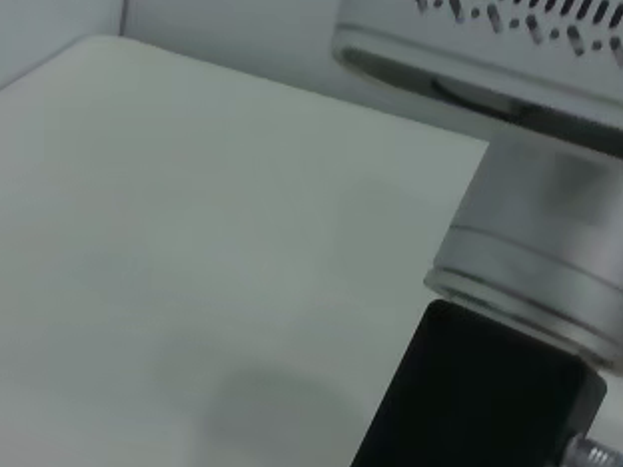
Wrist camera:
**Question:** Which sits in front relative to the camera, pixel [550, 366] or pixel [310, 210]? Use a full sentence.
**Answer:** Of pixel [310, 210] and pixel [550, 366], the one nearer the lens is pixel [550, 366].

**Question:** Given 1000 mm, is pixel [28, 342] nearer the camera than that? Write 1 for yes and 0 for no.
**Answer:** 1

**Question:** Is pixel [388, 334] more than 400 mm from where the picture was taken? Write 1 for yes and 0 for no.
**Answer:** 1

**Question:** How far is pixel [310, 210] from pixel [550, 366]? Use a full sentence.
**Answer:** The distance of pixel [310, 210] from pixel [550, 366] is about 408 mm.

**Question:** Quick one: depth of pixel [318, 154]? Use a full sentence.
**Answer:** From the look of it, pixel [318, 154] is 742 mm from the camera.

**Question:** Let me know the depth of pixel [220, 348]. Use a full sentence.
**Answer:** From where the picture was taken, pixel [220, 348] is about 533 mm away.

